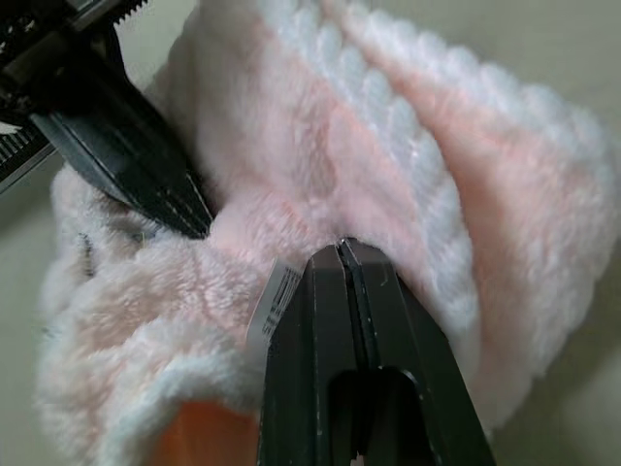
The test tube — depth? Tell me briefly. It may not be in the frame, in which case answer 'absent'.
absent
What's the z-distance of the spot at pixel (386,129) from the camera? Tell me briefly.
Maybe 7.9 centimeters.
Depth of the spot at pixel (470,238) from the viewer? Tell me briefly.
Depth: 7.8 centimeters.
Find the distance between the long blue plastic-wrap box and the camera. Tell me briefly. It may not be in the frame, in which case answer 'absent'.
absent
